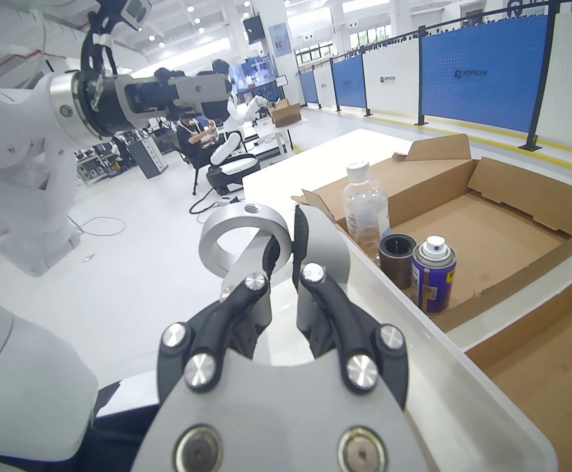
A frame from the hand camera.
Point column 367, row 12 lies at roughly 4.21 m from the camera.
Of the pair point column 355, row 51 and point column 213, row 337, the one farther out is point column 355, row 51.
The distance separating point column 119, row 240 and point column 367, row 12 is roughly 6.23 m.
Along the optical axis, point column 119, row 240 is offset behind point column 143, row 349 by 1.33 m.
